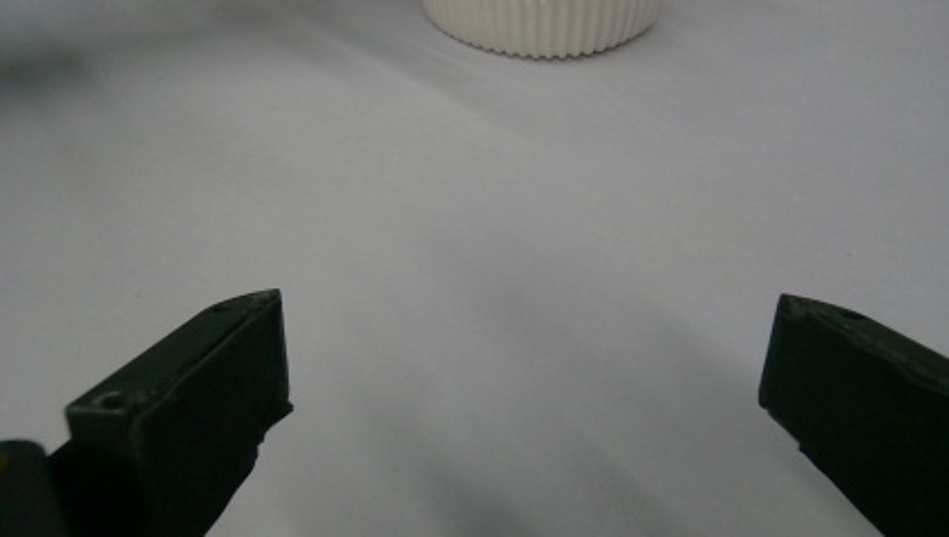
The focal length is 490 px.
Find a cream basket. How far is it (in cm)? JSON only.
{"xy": [538, 25], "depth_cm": 24.5}
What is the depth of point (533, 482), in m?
0.127
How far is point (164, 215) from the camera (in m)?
0.207
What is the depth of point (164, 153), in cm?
23.6
